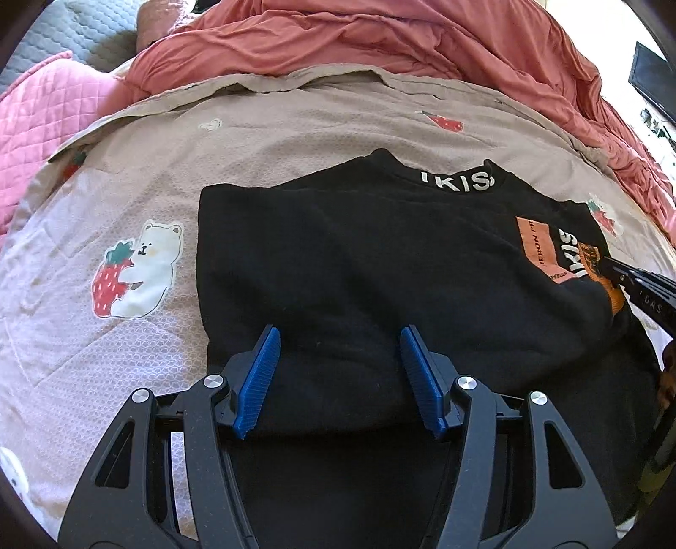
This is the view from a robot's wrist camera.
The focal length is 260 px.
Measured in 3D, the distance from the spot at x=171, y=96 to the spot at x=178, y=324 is 37 cm.
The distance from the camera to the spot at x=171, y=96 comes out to 28 cm.
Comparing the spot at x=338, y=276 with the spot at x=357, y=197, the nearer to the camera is the spot at x=338, y=276.
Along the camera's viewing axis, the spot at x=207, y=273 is 13 cm out.
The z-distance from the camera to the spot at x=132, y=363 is 11 cm.
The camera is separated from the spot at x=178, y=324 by 13 cm.
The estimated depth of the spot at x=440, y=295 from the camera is 12 cm.
